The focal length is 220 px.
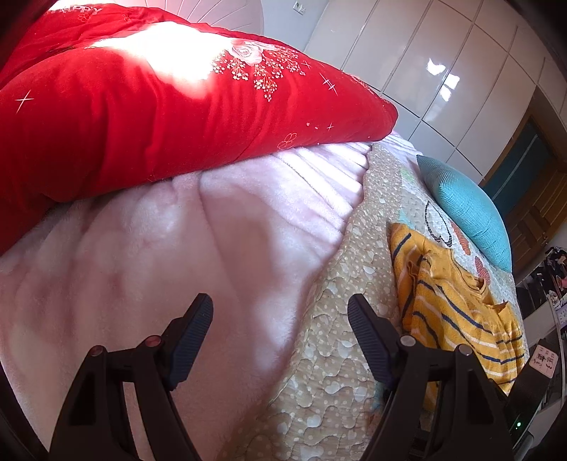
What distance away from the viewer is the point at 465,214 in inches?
17.06

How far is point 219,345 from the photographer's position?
0.434 feet

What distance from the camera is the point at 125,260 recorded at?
0.471 ft

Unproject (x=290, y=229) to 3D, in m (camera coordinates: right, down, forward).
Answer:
(0.011, -0.008, 0.229)

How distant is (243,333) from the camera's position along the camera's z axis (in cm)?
14.4

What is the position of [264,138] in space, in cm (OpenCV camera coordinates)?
(-2.0, -12.1, 24.6)

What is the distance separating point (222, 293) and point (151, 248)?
74mm

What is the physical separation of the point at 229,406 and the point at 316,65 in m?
0.425

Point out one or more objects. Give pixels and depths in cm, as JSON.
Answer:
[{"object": "pink blanket", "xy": [160, 248], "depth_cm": 16.4}, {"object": "red quilt", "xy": [142, 106], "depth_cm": 12.0}]

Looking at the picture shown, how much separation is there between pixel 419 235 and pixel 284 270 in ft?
0.835

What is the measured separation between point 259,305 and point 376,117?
0.553 metres

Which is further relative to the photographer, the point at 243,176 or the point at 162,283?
the point at 243,176

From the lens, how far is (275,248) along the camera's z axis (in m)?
0.207

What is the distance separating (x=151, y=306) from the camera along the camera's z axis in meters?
0.131

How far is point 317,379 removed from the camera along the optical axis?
134 mm

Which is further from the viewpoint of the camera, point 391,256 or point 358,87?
point 358,87

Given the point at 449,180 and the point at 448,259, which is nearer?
the point at 448,259

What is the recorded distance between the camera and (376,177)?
40.8 cm
